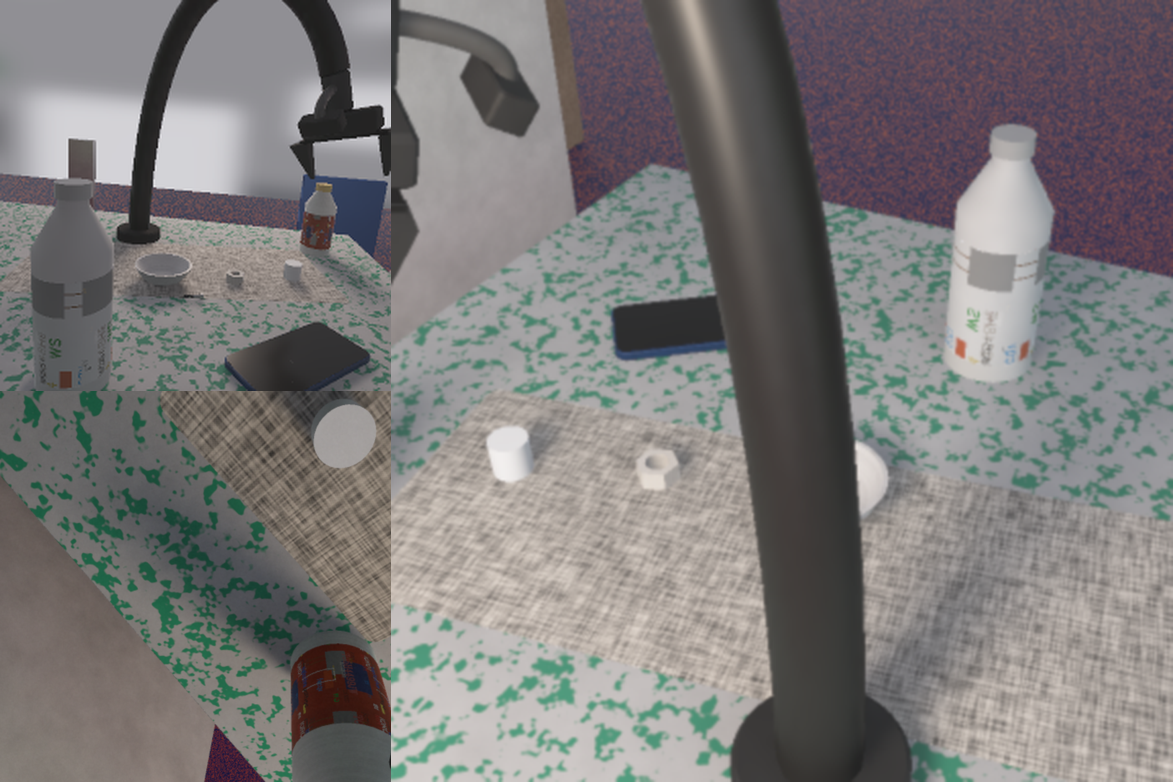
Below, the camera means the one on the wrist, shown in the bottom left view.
Forward gap along the tool axis between gripper tips and the bottle (m)? The approach-axis offset between the TCP and the bottle is 0.079 metres.
Measure how far the cylinder sits above or below the gripper's centerline in the wrist view. [m] Looking through the wrist camera, the vertical separation between the gripper's forward line and the cylinder is 0.085 metres up.
How far forward, along the gripper's axis, is the cylinder from the tips of the jaws (m)? Measured along the approach axis, the fingertips are short of the cylinder by 0.118 metres.
Does the end effector need a leftward or rightward shift to align with the cylinder? The cylinder lies to the gripper's right.
Left/right offset of the bottle with respect to the end effector (m)? To line the gripper up with the bottle, it needs to move 0.076 metres to the right.
